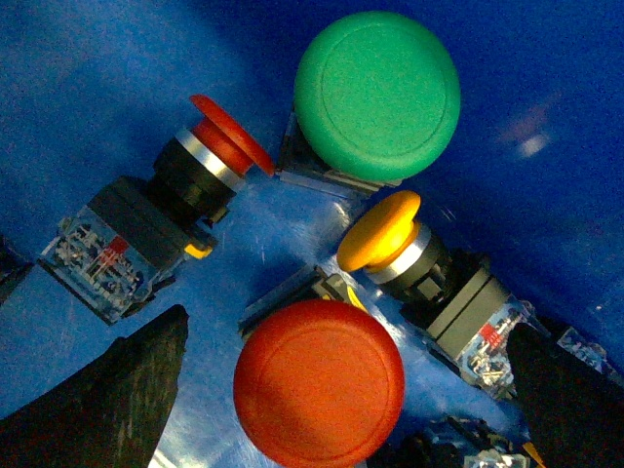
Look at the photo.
more distant: the spot at [120, 274] or the spot at [565, 388]: spot at [120, 274]
3D dist the spot at [565, 388] to the spot at [474, 274] (cm): 5.8
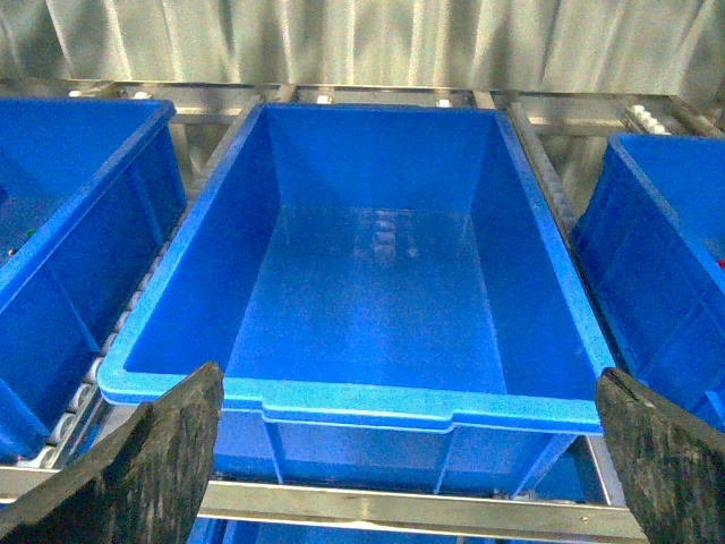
more distant: the spot at [478, 339] or the spot at [178, 266]: spot at [478, 339]
3D dist the spot at [478, 339] to the spot at [136, 146] (cm): 48.2
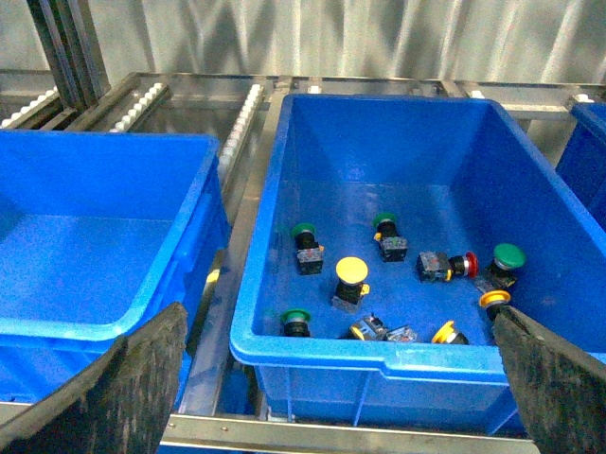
more distant: the spot at [383, 238] or the spot at [67, 13]: spot at [67, 13]
3D dist the spot at [54, 56] to the spot at [67, 13] (cm): 9.9
